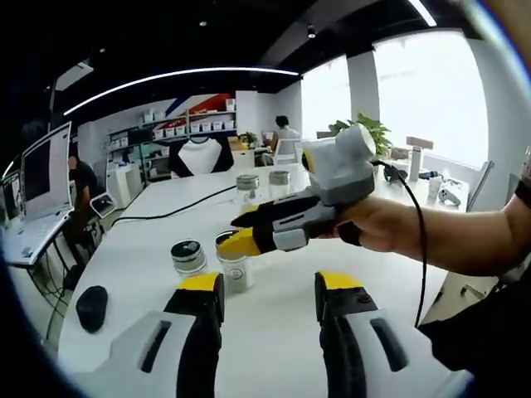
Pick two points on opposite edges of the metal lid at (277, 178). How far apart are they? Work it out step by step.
Physical size ≈ 5.2 cm
Opposite edges: (269, 178), (289, 178)
Apparent size = 289 - 269 = 20 px
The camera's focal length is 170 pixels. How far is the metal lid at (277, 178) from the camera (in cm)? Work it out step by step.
Depth = focal length × physical size / apparent size = 170 × 5.2 / 20 = 44.2 cm
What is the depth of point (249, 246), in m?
0.18
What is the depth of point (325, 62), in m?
2.70
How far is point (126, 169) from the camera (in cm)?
257.7
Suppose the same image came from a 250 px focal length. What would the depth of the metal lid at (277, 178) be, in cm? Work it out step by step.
Depth = focal length × physical size / apparent size = 250 × 5.2 / 20 = 65.0 cm
